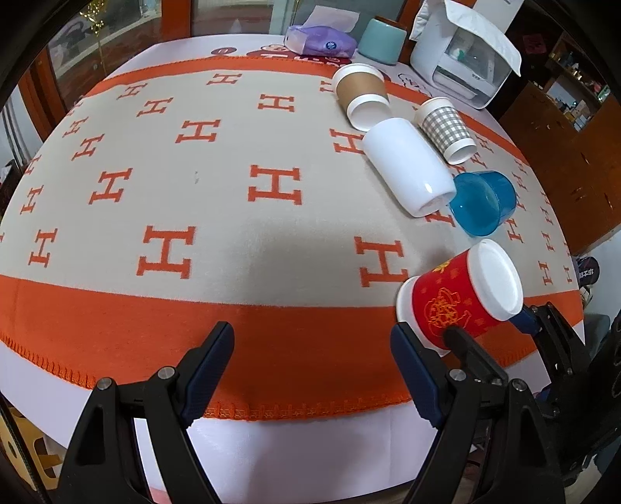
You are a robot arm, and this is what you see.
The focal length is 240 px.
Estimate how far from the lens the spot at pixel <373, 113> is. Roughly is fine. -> 0.23 m
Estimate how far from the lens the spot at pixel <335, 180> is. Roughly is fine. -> 0.22 m
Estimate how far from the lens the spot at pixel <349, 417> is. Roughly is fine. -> 0.14 m
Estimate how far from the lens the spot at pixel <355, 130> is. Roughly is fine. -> 0.26 m
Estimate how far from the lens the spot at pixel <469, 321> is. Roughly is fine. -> 0.12 m
